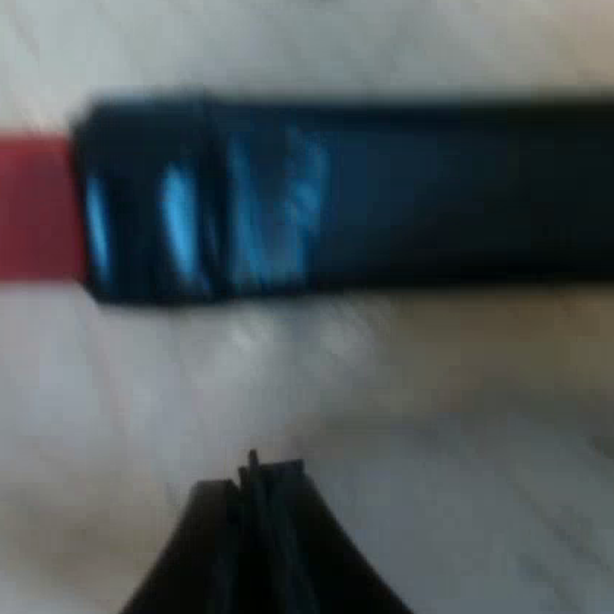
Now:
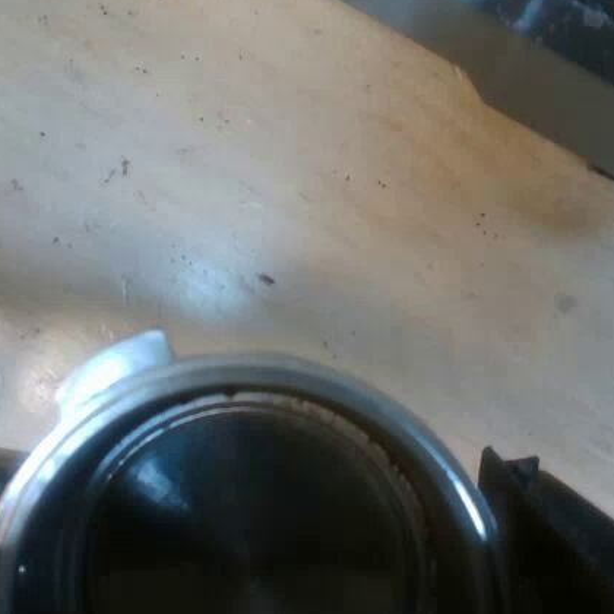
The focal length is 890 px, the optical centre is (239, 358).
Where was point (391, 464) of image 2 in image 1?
moved
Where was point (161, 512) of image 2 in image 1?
moved
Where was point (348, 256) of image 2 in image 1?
out of view
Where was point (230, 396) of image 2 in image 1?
out of view
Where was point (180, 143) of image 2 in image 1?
out of view
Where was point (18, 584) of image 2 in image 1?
moved
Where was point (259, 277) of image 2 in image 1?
out of view
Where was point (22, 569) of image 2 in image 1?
moved
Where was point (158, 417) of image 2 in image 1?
out of view
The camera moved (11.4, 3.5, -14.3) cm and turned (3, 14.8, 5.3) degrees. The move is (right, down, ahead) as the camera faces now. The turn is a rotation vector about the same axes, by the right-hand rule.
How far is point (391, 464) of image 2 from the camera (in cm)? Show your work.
Match in image 1: it moved, so can't triangulate
Depth by eye ≈ 10.7 cm
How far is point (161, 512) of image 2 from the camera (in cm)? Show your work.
Match in image 1: it moved, so can't triangulate
Depth by eye ≈ 10.6 cm
